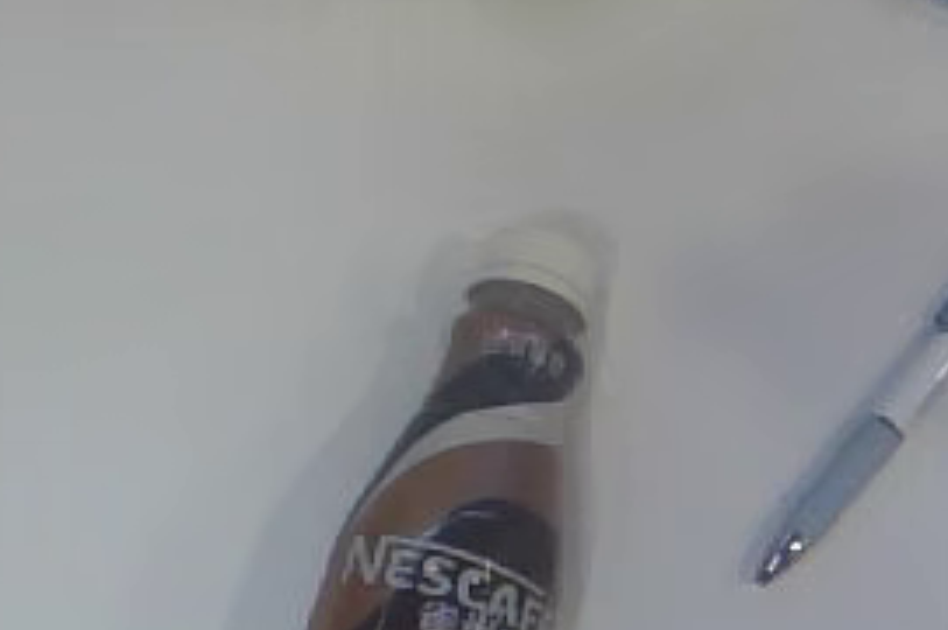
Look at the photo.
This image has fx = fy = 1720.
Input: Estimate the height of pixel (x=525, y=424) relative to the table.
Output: ~4.2cm
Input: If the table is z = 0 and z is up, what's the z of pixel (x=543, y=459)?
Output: ~3.9cm
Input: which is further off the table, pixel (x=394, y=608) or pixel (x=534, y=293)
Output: Pixel (x=394, y=608)
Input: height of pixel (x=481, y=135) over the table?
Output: ~0.0cm
